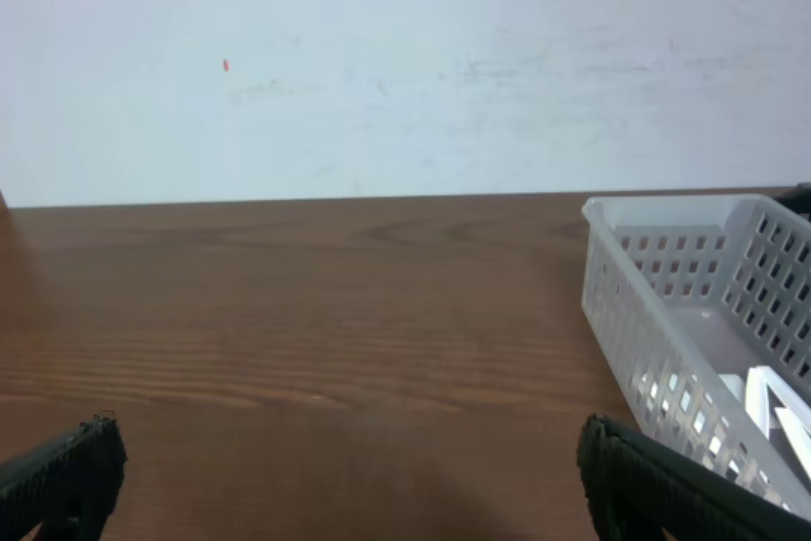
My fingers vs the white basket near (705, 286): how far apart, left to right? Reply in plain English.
The TCP must translate sideways to align with the white basket, by 28.1 cm to the right.
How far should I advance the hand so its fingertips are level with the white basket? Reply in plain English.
In the pointing direction, the distance still to close between the jaws and the white basket is 26.5 cm.
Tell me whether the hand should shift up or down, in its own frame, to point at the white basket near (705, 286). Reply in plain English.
To aim directly at the white basket near (705, 286), the end effector must shift, in its own frame, down.
